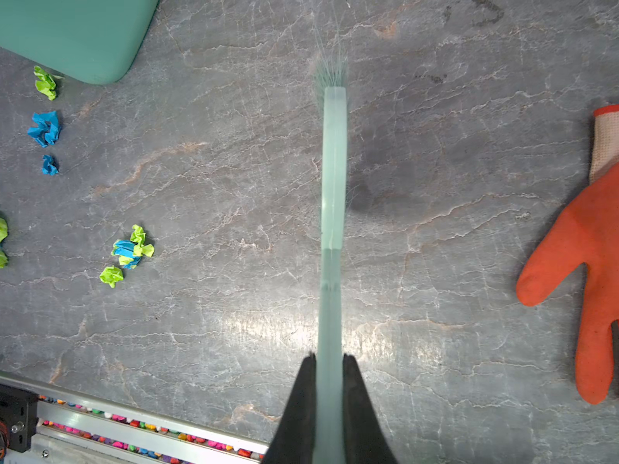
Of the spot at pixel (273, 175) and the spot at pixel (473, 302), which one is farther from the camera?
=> The spot at pixel (273, 175)
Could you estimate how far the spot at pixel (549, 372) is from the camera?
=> About 21.0 cm
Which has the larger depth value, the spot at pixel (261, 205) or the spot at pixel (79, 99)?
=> The spot at pixel (79, 99)
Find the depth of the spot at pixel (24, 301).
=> About 39.2 cm
